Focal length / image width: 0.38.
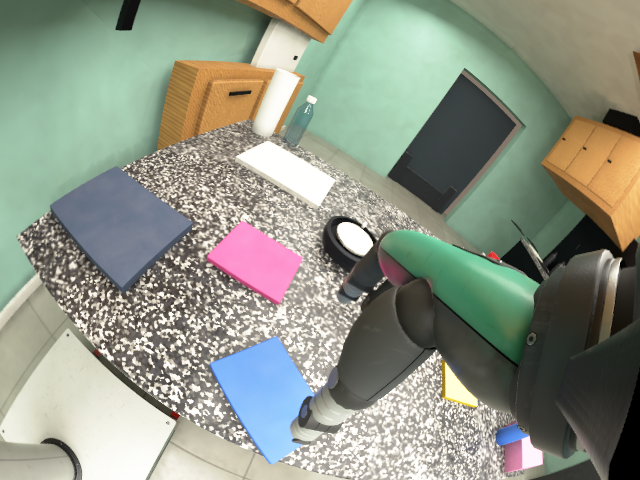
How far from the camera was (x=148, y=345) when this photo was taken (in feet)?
0.72

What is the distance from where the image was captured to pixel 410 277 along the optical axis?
10.3 centimetres

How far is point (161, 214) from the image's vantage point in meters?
0.33

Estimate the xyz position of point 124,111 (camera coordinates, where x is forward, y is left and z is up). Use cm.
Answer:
(75.7, 90.4, 59.4)

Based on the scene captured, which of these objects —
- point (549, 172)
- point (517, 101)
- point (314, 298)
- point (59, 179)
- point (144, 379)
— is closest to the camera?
point (144, 379)

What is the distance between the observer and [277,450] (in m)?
0.20

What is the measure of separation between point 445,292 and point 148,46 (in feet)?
4.22

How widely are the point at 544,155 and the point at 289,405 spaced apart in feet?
14.85

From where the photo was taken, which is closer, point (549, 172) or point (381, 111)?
point (549, 172)

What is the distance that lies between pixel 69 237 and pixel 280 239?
0.38 metres

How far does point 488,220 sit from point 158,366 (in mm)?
4478

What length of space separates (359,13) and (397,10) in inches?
20.94

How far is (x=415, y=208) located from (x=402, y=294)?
3.62 m

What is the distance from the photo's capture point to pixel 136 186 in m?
0.34

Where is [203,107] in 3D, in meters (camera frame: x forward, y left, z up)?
(0.981, 0.573, 0.651)

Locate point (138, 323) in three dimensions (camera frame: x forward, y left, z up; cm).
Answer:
(22.8, 22.2, -10.2)

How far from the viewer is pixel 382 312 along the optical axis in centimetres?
9.4

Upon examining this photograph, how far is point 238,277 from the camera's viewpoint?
0.34 m

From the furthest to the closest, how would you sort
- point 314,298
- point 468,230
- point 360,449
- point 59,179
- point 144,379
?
point 468,230 → point 59,179 → point 314,298 → point 360,449 → point 144,379

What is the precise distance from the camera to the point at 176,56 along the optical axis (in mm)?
818

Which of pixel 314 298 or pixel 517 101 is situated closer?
pixel 314 298

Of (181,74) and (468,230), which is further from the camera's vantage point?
(468,230)

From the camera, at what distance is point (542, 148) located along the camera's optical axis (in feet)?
8.16
